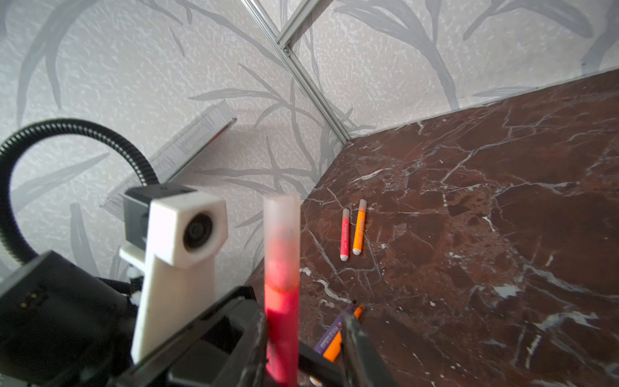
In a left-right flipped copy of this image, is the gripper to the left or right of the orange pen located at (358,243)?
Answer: right
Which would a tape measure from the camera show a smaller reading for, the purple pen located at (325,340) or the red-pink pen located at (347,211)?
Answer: the purple pen
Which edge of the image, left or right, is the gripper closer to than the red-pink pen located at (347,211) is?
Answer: left
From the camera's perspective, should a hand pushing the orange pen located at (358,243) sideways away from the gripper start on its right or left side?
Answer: left
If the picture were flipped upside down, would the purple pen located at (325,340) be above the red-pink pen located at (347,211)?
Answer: yes
